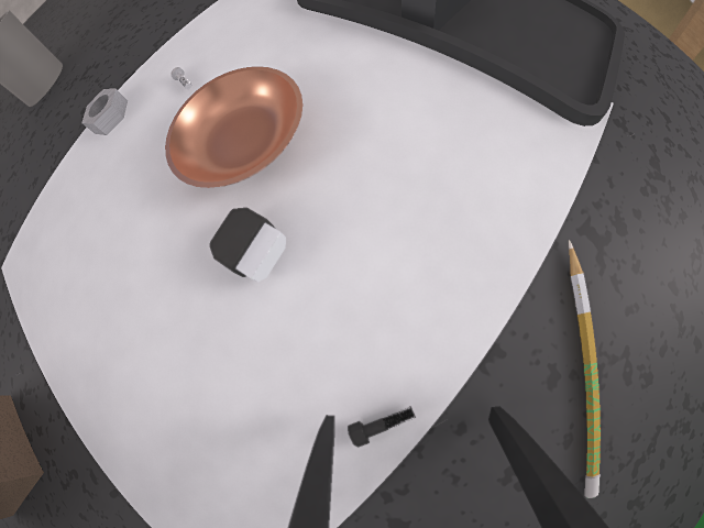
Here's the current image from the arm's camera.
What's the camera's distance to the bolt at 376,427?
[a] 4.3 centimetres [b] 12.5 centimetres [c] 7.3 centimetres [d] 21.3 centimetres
b

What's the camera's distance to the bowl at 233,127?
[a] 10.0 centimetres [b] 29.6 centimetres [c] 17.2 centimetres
c

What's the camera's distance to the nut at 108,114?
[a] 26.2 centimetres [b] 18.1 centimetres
b

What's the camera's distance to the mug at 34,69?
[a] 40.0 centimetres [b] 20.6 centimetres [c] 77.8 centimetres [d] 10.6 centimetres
b

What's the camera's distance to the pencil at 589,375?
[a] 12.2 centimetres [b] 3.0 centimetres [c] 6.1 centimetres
a

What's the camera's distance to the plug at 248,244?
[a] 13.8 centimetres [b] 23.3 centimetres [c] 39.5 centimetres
a

